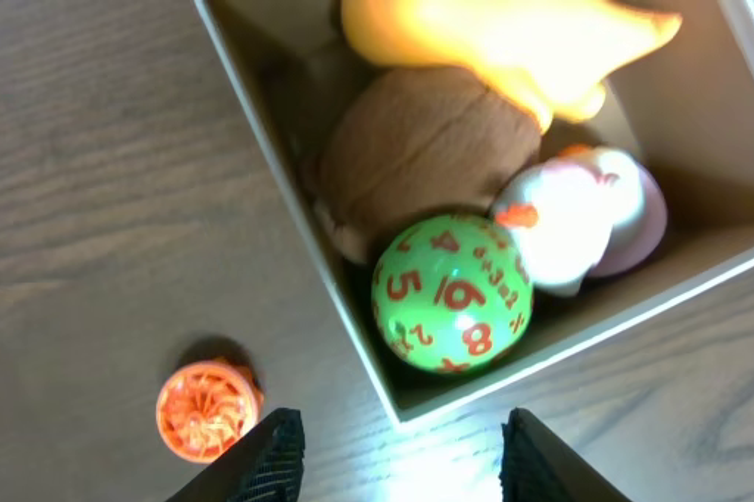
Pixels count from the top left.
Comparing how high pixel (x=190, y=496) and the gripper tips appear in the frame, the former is lower.
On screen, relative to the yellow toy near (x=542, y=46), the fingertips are lower.
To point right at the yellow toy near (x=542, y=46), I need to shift 0.066 m to the right and 0.067 m up.
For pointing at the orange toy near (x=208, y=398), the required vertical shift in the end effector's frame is down.
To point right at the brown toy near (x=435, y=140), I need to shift 0.017 m to the right and 0.033 m up.
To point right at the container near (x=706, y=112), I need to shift 0.142 m to the right and 0.040 m up.
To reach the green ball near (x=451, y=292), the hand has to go right.
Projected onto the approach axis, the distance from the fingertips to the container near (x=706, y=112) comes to 0.153 m.
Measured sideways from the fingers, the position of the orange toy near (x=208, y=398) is 0.095 m to the left.
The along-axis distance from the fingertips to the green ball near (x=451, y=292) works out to 0.081 m.
